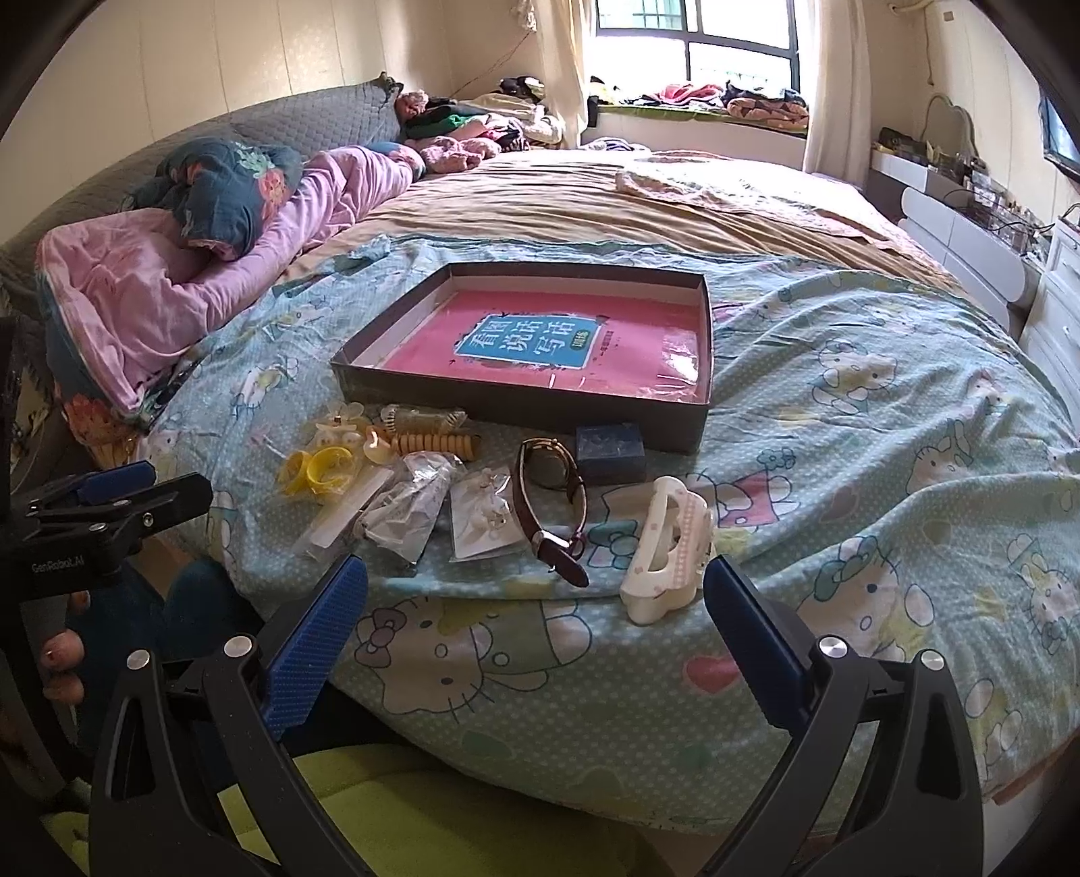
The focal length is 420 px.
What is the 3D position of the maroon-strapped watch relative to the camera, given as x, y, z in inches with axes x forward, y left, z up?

(7.6, -0.4, -2.1)

